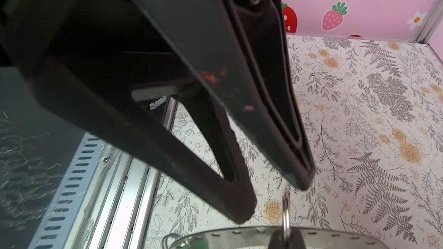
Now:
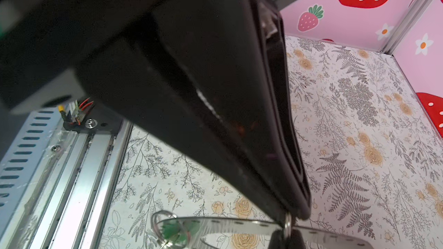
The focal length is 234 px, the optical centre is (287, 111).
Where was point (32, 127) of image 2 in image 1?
[88, 141]
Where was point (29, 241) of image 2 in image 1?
[88, 241]
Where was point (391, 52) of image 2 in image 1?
[426, 41]
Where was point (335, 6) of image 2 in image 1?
[359, 0]
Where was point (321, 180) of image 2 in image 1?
[353, 181]
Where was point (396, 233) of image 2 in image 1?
[441, 237]
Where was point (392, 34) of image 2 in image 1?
[426, 21]
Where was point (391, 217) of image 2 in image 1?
[434, 219]
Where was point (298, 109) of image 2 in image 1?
[326, 109]
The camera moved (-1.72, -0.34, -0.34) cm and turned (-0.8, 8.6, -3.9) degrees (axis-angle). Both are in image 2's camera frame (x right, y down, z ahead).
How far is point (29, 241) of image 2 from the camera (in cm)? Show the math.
In image 1: (88, 241)
Lens distortion: small, but non-square pixels can throw off triangulation
Estimated depth ≈ 27.2 cm
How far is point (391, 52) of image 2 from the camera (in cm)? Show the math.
In image 1: (426, 41)
Lens distortion: small
Without the rotation = (426, 41) rotated by (0.8, -8.6, 3.9) degrees = (387, 51)
Disparity in x = 387 - 391 = -4 px, too small to triangulate
Estimated depth ≈ 85.0 cm
